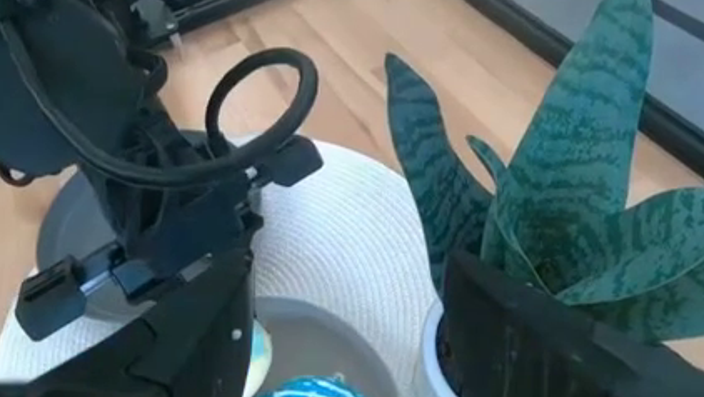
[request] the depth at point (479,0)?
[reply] 0.587 metres
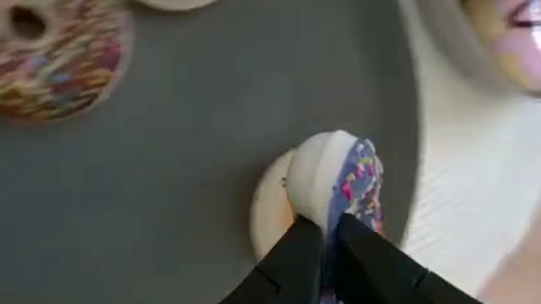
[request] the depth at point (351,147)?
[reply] 0.118 metres
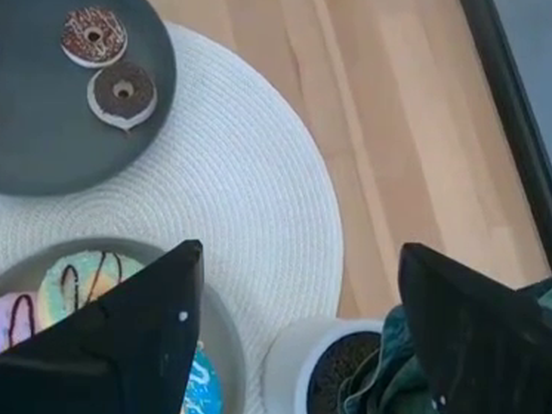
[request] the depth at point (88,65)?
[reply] 0.353 metres
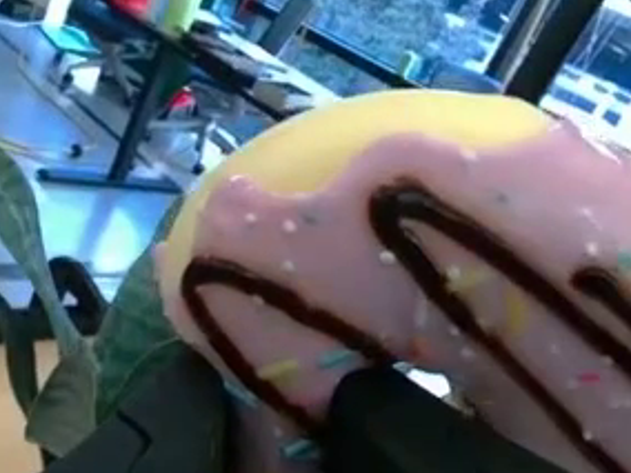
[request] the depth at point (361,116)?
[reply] 0.092 metres
